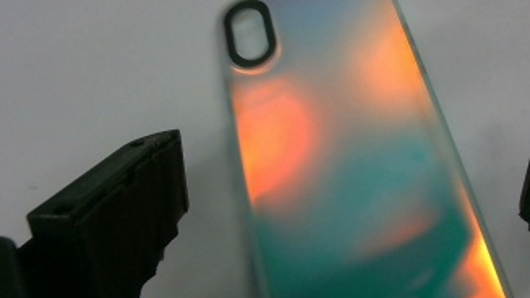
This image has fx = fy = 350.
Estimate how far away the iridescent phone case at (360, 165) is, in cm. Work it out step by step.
Real size ≈ 8.2 cm
Endpoints: (235, 196), (453, 143)
Apparent size = sqrt((453 - 235)^2 + (196 - 143)^2) = 224 px
Distance = focal length * real size / apparent size = 350 * 8.2 / 224 = 12.8 cm
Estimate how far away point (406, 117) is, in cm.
13.4
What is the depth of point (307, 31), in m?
0.150
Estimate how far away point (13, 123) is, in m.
0.144
